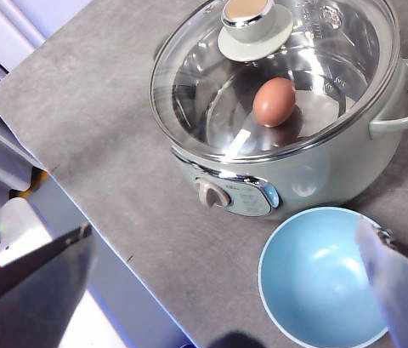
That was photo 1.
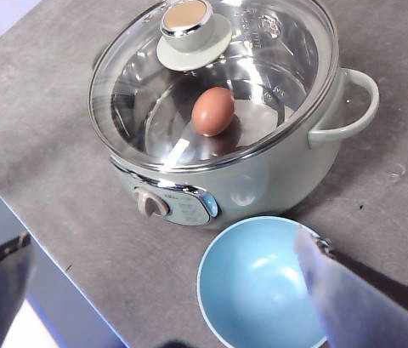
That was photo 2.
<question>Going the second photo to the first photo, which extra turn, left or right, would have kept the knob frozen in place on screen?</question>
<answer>right</answer>
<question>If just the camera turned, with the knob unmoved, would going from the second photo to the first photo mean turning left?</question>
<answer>yes</answer>
